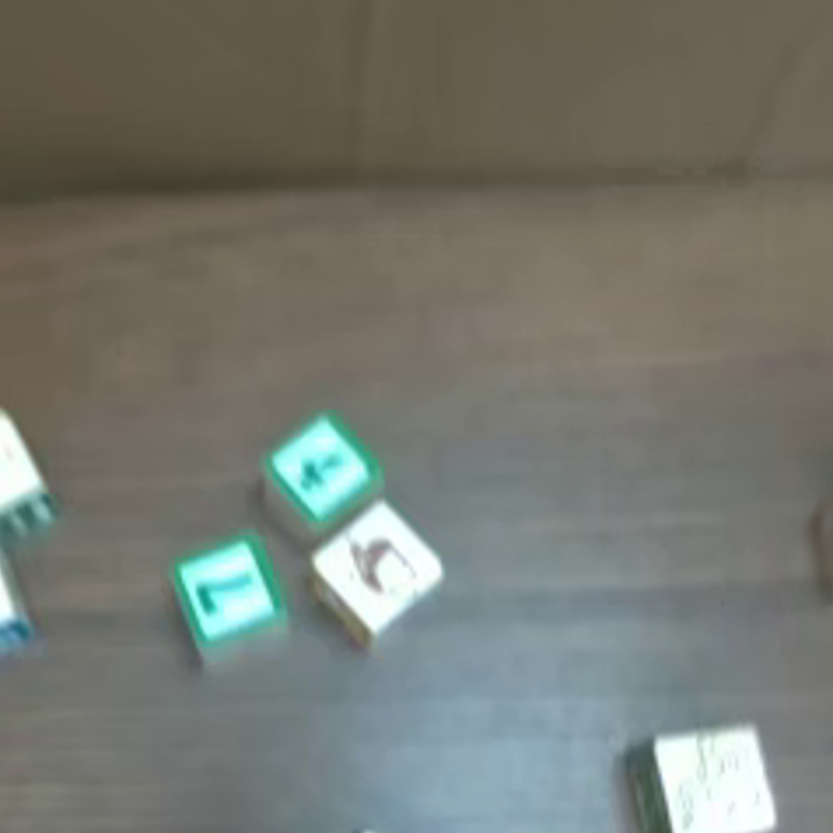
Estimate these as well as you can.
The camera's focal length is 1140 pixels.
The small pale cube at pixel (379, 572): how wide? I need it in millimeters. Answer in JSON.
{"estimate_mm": 36}
